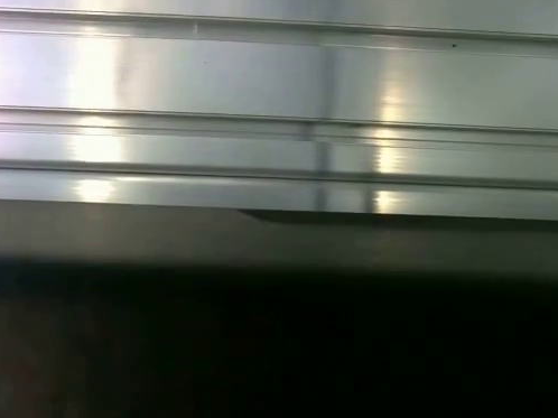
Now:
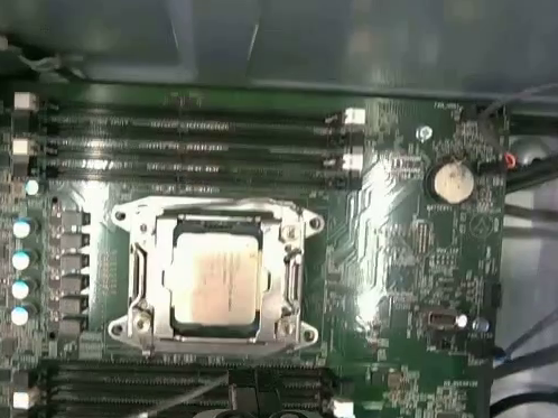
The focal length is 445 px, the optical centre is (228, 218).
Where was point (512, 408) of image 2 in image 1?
out of view
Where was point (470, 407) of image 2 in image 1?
out of view
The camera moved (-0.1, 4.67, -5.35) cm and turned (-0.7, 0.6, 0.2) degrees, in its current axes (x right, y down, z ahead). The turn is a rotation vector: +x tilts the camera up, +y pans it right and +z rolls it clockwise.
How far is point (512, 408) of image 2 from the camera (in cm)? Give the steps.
Match in image 1: out of view, so can't triangulate
Depth ≈ 24.4 cm
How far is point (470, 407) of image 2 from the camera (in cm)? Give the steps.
Match in image 1: out of view, so can't triangulate
Depth ≈ 22.9 cm
